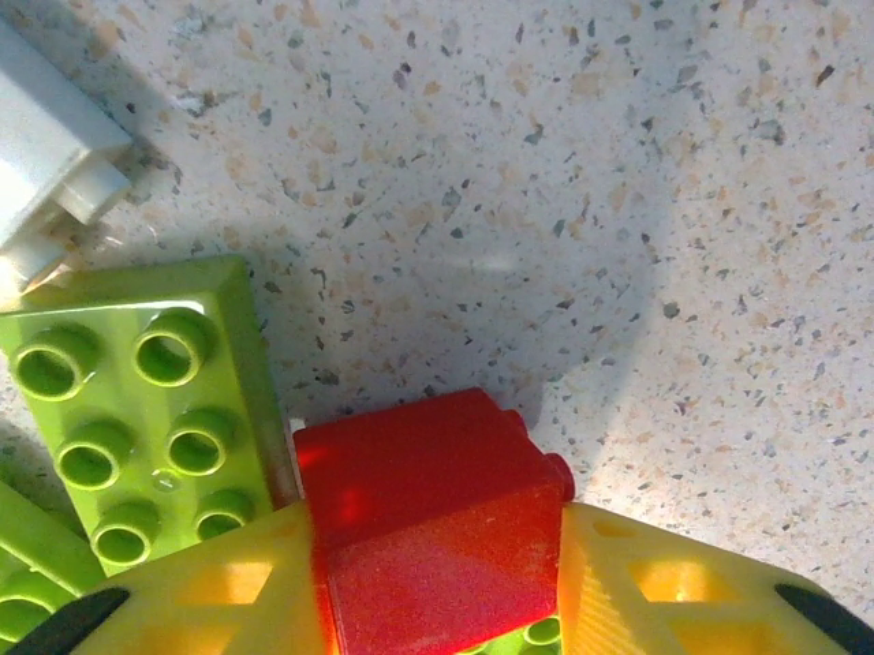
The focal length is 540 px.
Seen from the camera, in which direction would pushing the red brick seen at 432,527 sideways never bring it nearer to the lime brick seen at 135,410: left or right?
Right.

Which way should the wrist shift in the image, right or left, to go from hovering above the red brick seen at 432,527 to hovering above the lime brick seen at 135,410?
Left.

